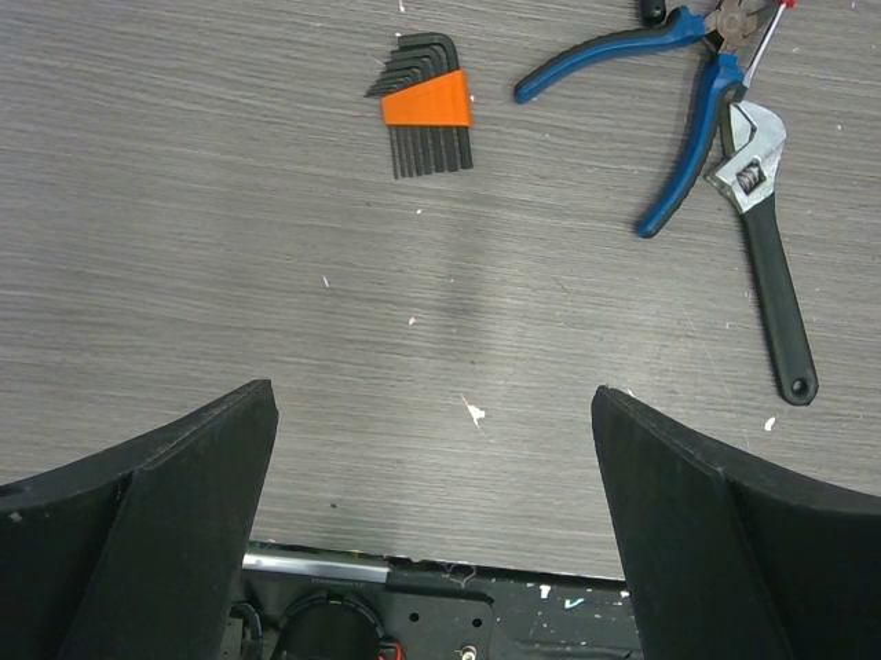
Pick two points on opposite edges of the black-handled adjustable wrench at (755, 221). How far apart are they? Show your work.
Real size ≈ 17.3 cm
Endpoints: (740, 102), (776, 383)
Size in pixels = √((776 - 740)² + (383 - 102)²) = 283 px
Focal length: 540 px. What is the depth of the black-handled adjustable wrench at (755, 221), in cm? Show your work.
Depth = focal length × real size / size in pixels = 540 × 17.3 / 283 = 33.0 cm
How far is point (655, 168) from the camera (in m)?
0.32
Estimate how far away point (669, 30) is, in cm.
29.7
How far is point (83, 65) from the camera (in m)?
0.30
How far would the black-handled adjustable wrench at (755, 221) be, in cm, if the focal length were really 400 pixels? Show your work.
Depth = focal length × real size / size in pixels = 400 × 17.3 / 283 = 24.5 cm
